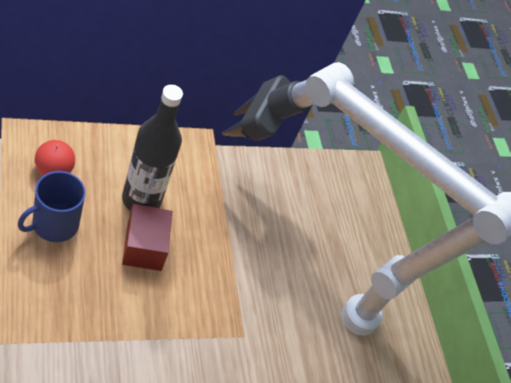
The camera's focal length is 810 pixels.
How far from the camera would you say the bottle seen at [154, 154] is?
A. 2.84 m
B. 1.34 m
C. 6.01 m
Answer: B.
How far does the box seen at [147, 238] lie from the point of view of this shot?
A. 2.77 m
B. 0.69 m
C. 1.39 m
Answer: C.
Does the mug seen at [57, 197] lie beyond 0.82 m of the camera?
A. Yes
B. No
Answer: A.
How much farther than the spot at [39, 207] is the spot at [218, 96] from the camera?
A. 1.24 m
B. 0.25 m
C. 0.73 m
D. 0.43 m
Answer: C.
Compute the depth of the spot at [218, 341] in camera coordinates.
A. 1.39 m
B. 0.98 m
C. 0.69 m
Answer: A.
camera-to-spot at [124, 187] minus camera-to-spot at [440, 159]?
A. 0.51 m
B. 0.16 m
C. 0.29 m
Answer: C.
